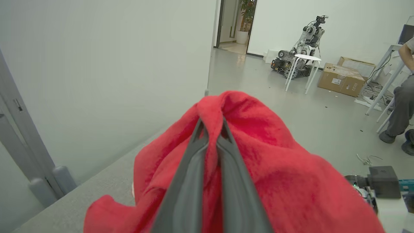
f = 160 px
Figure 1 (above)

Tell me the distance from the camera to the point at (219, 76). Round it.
244 cm

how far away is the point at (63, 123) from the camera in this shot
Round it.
49 cm

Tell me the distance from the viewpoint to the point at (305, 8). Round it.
293 cm

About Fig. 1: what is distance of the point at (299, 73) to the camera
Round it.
276 cm

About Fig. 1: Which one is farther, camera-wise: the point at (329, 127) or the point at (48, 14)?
the point at (329, 127)

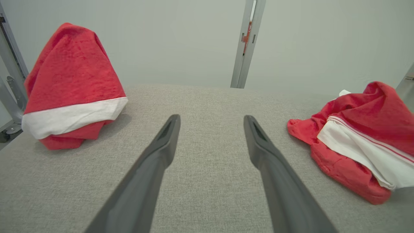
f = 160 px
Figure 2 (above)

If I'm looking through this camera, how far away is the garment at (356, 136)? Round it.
24 cm

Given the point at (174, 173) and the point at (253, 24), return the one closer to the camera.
the point at (174, 173)

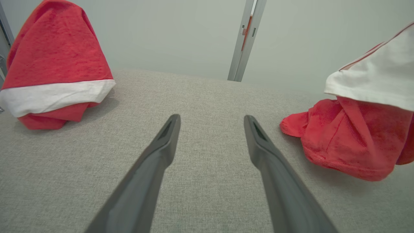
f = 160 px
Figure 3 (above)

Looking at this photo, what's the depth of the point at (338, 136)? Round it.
20 cm

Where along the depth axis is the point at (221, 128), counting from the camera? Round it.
28 cm

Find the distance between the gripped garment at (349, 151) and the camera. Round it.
19 cm

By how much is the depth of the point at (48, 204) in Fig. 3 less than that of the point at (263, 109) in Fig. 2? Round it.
23 cm

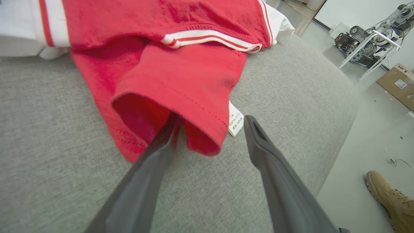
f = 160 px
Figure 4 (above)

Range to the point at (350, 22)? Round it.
273 cm

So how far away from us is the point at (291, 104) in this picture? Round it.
21 cm

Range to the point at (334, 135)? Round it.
24 cm

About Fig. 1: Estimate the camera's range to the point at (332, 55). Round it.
307 cm

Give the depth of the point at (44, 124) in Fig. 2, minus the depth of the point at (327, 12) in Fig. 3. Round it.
-45 cm

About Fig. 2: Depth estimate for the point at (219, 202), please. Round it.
19 cm

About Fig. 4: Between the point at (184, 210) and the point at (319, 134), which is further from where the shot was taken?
the point at (319, 134)

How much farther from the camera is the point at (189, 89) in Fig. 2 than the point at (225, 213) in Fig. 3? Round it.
27 cm

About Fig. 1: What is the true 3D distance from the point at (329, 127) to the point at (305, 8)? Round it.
265 cm

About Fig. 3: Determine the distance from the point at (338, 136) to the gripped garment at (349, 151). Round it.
2 cm

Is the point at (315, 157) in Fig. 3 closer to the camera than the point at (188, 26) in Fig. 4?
no

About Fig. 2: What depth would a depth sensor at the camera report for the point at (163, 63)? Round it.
73 cm

